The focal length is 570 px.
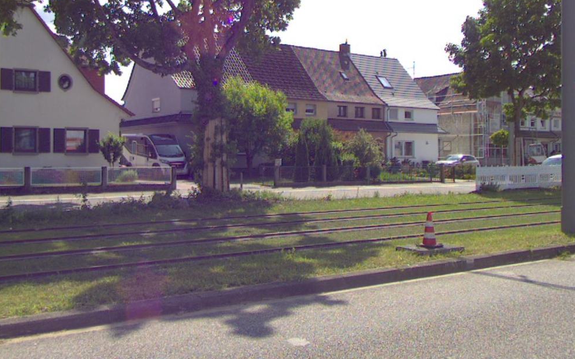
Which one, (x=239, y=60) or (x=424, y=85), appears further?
(x=424, y=85)

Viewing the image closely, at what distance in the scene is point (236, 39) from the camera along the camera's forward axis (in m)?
19.0

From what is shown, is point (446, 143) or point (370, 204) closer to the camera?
point (370, 204)

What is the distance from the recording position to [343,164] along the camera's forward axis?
33.3 meters

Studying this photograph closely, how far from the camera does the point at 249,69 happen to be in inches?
1675

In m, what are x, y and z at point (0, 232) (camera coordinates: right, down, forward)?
(-5.42, 0.98, 10.27)

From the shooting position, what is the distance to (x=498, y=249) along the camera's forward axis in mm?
9400

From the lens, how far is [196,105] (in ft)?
59.2

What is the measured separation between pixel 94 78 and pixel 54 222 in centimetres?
2103

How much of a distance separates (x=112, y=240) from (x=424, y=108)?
45539 mm

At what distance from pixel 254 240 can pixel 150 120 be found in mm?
30206

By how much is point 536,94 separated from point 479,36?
15.0ft

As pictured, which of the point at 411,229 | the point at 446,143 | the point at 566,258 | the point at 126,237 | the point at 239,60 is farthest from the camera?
the point at 446,143

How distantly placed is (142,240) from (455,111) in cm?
5194

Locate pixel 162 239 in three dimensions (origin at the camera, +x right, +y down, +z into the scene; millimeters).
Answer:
(-2154, 996, 9796)

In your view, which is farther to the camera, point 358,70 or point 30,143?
point 358,70

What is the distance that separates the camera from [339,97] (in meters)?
45.9

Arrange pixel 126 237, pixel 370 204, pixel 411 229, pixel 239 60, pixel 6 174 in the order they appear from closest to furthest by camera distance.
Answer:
pixel 126 237 < pixel 411 229 < pixel 370 204 < pixel 6 174 < pixel 239 60

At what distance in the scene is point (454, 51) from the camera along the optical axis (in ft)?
92.9

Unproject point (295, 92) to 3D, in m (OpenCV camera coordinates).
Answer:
(0.52, -6.19, 43.04)

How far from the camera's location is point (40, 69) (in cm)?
2686

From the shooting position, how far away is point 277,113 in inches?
1403

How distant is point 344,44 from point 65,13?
38136mm
